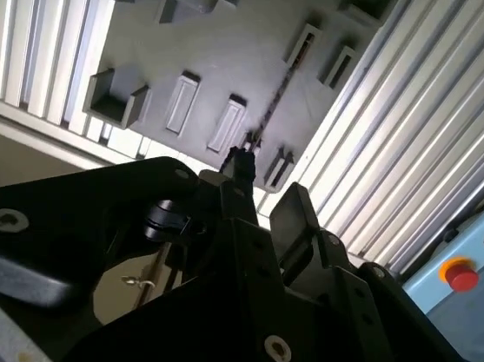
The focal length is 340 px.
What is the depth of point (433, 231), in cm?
39.5
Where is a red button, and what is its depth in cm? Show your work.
Pixel: (460, 275)
Endpoints: (452, 266), (471, 289)
Size in pixels = √((471 − 452)² + (289 − 266)²) = 30 px
Actual size ≈ 3.0 cm
Depth = focal length × actual size ÷ size in pixels = 340 × 3.0 ÷ 30 = 34.0 cm
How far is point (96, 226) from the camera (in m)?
0.075
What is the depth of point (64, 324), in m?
0.064
